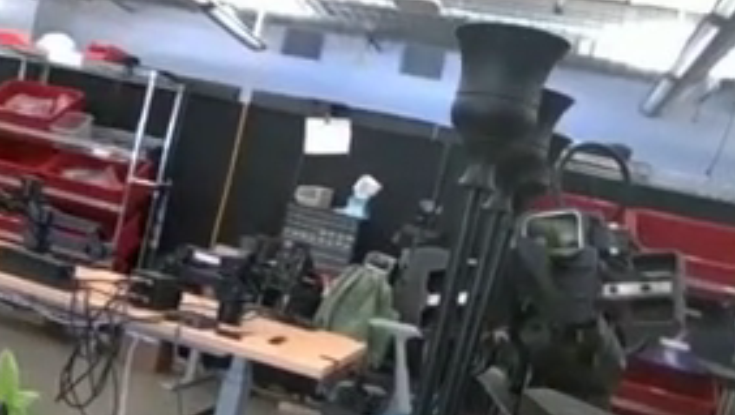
lens-to-spot at (134, 92) distance (metres):
4.99
the spot at (204, 210) range from camera (metres):
4.92
estimated depth of the spot at (201, 220) (metres):
4.92
